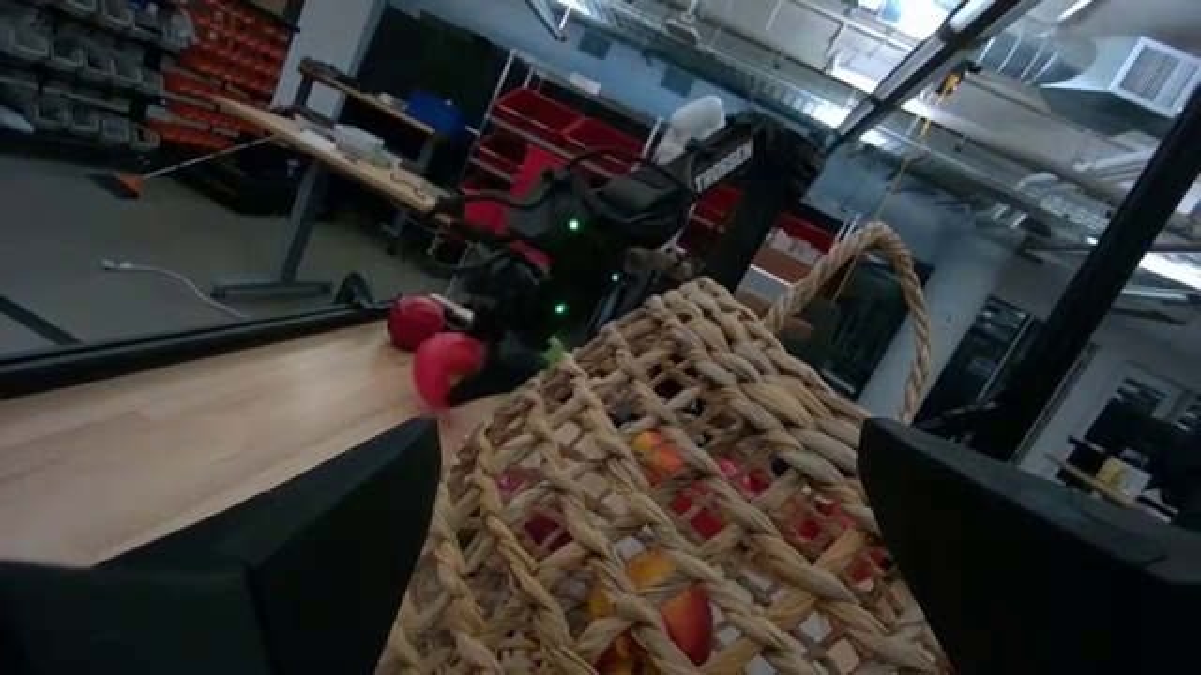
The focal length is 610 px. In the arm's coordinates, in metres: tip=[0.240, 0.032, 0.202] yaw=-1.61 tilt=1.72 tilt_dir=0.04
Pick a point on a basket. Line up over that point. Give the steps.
Basket: at (714, 488)
Going straight down, the gripper lands: below the image
Offset right in the image ≈ 0.029 m
Offset up in the image ≈ 0.046 m
Image right, in the arm's axes = (cos(yaw), sin(yaw)) = (cos(-1.61), sin(-1.61)) = (-0.039, -0.999)
Image up, in the arm's axes = (-sin(yaw), cos(yaw)) = (0.999, -0.039)
Move = offset right · image right + offset up · image up = 0.029 · (-0.039, -0.999) + 0.046 · (0.999, -0.039) = (0.045, -0.031) m
New position = tip + move = (0.240, 0.032) + (0.045, -0.031) = (0.285, 0.001) m
Distance to move = √(0.045² + (-0.031)²) = 0.055 m
Lined up before moving (within 0.02 m)? 0.055 ≥ 0.02, so no
